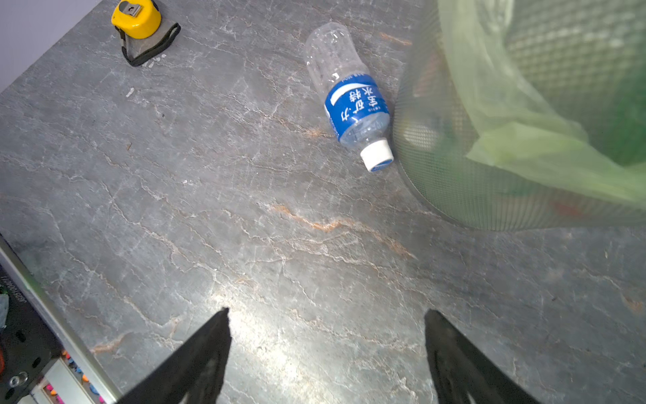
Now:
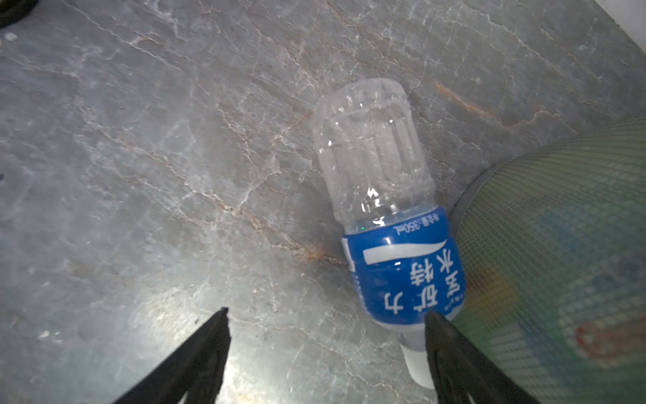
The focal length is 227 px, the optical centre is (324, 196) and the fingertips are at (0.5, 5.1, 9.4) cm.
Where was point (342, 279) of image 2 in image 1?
[332, 144]
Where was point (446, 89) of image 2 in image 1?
[388, 36]
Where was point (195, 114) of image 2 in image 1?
[247, 74]
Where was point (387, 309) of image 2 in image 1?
[342, 120]
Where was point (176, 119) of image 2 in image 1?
[238, 77]
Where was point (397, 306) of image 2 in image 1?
[346, 115]
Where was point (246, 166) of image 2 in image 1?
[274, 94]
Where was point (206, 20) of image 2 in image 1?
[249, 29]
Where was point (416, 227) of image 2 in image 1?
[351, 77]
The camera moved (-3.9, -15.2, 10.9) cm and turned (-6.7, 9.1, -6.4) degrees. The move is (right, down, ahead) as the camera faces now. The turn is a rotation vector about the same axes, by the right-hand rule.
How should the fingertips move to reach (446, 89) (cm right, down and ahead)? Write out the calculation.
Same point in image 1: (388, 36)
Lens distortion: small, but non-square pixels can throw off triangulation
Estimated depth: about 19.4 cm
Right of the camera: about 10.4 cm
Down from the camera: about -8.5 cm
Offset = (right, down, depth) - fingertips = (10.4, -8.5, 19.4) - (0.5, 5.1, 9.4) = (9.9, -13.6, 10.0) cm
Between the fingers? no
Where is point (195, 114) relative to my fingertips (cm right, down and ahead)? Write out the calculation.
Same point in image 1: (247, 74)
Lens distortion: small, but non-square pixels can throw off triangulation
Estimated depth: about 16.7 cm
Right of the camera: about -9.6 cm
Down from the camera: about -5.6 cm
Offset = (right, down, depth) - fingertips = (-9.6, -5.6, 16.7) - (0.5, 5.1, 9.4) = (-10.1, -10.7, 7.3) cm
Between the fingers? no
